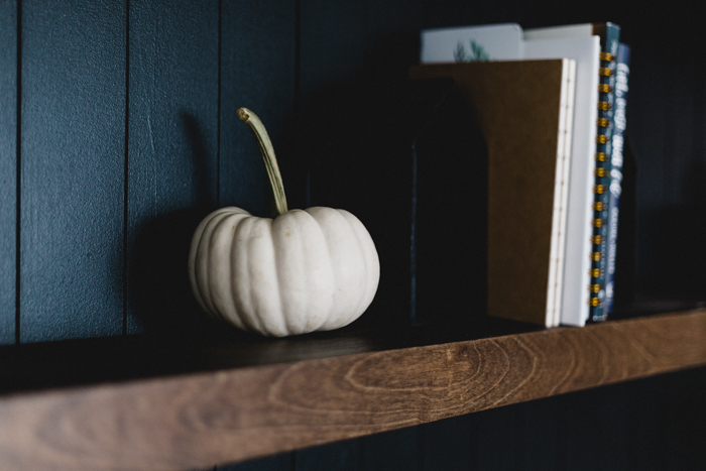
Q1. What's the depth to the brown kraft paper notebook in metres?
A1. 0.757 m.

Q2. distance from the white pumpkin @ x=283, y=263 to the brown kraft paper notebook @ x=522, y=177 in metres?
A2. 0.227 m.

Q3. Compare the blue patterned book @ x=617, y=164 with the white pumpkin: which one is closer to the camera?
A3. The white pumpkin.

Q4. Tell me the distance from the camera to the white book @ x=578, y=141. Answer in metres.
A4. 0.747 m.

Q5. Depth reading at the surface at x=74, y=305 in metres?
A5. 0.677 m.

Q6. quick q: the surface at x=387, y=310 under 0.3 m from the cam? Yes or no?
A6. No.

